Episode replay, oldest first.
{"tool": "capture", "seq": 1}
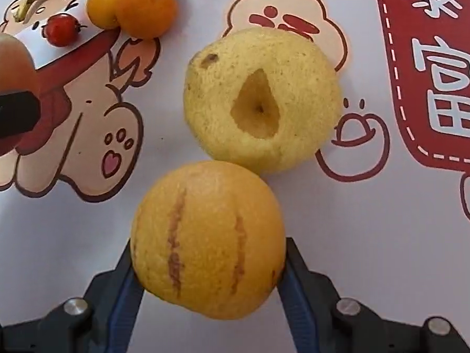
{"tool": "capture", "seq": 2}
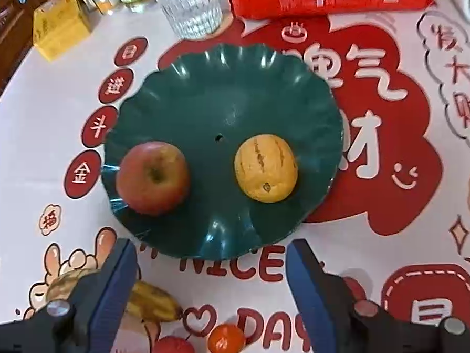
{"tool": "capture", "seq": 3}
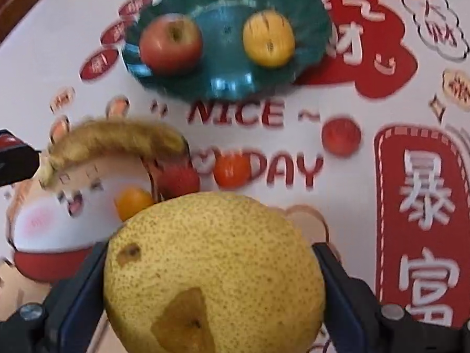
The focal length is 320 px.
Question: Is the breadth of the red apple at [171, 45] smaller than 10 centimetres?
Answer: yes

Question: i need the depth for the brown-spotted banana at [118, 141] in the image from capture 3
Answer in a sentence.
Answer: The camera sees the brown-spotted banana at [118, 141] in the image from capture 3 at a depth of 27.7 centimetres.

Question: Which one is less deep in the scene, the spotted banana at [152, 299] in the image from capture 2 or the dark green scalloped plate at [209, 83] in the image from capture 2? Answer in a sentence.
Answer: Checking the spotted banana at [152, 299] in the image from capture 2 against the dark green scalloped plate at [209, 83] in the image from capture 2, the one with less depth is the spotted banana.

